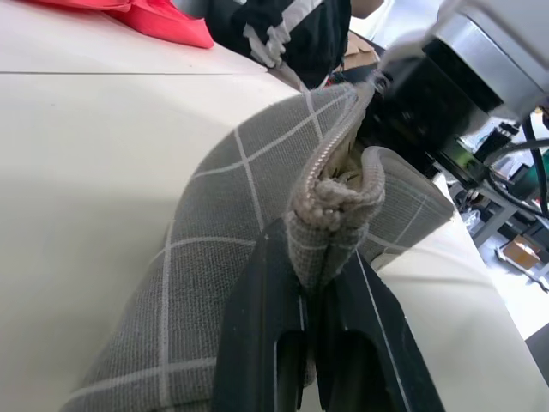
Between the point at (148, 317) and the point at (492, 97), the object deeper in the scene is the point at (492, 97).
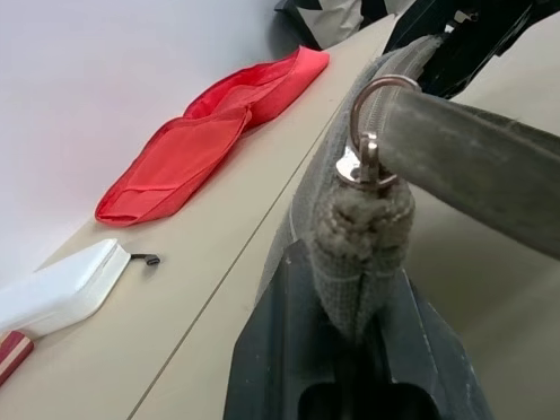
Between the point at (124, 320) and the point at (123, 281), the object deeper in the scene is the point at (123, 281).
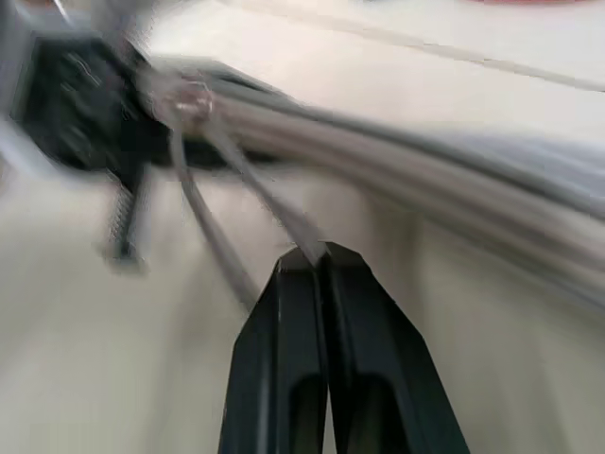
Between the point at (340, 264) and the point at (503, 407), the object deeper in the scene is the point at (503, 407).
